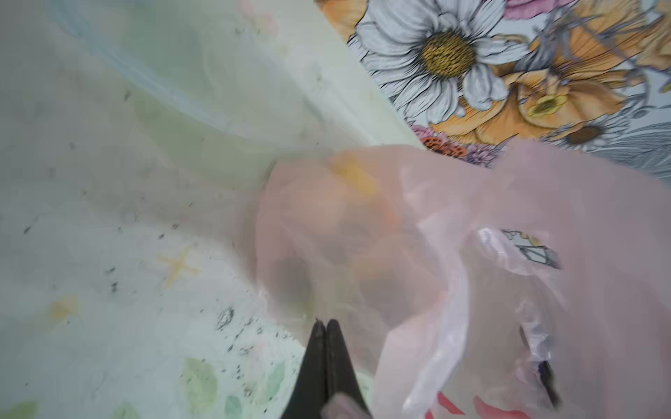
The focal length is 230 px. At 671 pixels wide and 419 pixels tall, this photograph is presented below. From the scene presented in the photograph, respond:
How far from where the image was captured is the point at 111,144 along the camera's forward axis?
0.176m

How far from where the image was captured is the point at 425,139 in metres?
0.653

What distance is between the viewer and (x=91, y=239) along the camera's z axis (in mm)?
160

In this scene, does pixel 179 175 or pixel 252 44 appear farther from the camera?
pixel 252 44

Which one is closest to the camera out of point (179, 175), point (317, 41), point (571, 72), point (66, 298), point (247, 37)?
point (66, 298)

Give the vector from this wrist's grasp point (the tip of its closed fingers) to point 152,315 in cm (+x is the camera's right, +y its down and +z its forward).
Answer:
(-12.9, 2.8, 8.1)

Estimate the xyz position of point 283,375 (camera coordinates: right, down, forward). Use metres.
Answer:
(-0.044, 0.164, 0.237)

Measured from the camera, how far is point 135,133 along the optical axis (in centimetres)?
18.8

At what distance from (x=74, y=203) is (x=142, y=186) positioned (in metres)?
0.038

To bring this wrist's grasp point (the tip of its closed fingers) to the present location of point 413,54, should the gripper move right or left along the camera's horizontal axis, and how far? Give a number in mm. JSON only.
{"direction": "right", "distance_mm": 172}

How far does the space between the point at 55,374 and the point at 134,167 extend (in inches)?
5.10

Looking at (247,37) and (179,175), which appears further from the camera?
(247,37)

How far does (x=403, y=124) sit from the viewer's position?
56.4 centimetres

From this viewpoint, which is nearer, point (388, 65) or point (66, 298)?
point (66, 298)

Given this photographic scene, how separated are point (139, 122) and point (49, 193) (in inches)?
2.90

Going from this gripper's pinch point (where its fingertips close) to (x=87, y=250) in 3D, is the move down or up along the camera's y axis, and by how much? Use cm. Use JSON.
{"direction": "up", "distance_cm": 2.0}

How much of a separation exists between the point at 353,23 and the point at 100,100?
42.2 cm

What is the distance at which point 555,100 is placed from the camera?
496 millimetres

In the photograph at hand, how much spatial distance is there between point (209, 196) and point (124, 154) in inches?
2.64

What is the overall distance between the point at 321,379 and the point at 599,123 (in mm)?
786

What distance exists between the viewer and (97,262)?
0.525 ft

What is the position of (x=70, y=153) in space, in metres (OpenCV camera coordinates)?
(-0.175, -0.031, 0.160)

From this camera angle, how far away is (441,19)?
0.411m

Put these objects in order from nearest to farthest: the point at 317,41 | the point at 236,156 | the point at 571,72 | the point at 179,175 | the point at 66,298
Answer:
the point at 66,298 → the point at 179,175 → the point at 236,156 → the point at 317,41 → the point at 571,72

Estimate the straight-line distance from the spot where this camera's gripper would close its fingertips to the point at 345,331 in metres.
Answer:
0.092

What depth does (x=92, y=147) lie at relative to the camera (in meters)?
0.169

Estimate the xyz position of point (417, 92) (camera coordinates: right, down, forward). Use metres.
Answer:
(0.204, -0.234, 0.537)
